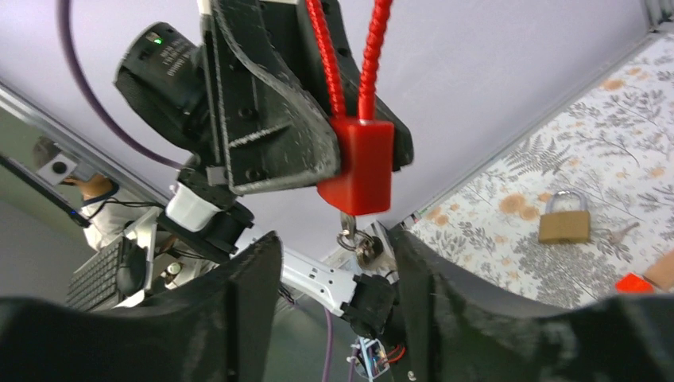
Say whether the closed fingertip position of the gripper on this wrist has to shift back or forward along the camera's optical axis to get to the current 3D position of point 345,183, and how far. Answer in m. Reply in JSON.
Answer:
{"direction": "back", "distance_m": 0.036}

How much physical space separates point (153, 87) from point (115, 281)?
595 mm

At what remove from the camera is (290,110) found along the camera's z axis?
0.422 ft

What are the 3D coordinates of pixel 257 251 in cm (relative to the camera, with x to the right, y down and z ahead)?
(-2.7, 1.9, 11.4)

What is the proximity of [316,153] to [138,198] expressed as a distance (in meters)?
0.742

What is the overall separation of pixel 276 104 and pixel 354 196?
5.8 cm

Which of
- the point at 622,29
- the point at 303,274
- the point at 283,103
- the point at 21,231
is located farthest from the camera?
the point at 21,231

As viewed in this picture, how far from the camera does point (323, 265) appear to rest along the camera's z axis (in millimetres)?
539

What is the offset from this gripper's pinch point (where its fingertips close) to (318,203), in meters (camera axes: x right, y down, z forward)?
(-0.051, 0.001, 0.662)

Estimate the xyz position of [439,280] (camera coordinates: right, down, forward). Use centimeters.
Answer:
(2.6, 2.2, 8.9)

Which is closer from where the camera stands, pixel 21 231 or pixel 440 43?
pixel 440 43

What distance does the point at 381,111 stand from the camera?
0.408 feet

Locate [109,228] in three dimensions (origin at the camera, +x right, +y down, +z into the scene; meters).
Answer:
(-0.556, 0.080, 0.820)

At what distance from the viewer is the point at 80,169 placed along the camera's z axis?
66.2 centimetres

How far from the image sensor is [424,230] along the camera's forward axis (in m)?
0.731

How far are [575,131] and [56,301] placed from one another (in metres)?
2.533

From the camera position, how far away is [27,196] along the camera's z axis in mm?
2174

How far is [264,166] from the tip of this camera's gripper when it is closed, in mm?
50

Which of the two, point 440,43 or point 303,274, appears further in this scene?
point 440,43

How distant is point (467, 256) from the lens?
0.614m

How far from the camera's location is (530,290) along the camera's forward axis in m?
0.503

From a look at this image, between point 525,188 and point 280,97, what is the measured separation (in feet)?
1.995

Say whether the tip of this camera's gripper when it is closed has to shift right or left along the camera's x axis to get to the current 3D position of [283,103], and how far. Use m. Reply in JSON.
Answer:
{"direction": "left", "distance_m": 0.022}

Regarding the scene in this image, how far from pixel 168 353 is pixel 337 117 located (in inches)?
3.59

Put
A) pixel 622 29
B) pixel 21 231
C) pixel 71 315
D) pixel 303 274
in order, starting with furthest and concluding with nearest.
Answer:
1. pixel 21 231
2. pixel 622 29
3. pixel 303 274
4. pixel 71 315

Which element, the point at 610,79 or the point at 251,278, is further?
the point at 610,79

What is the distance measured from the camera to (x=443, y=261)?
0.104 meters
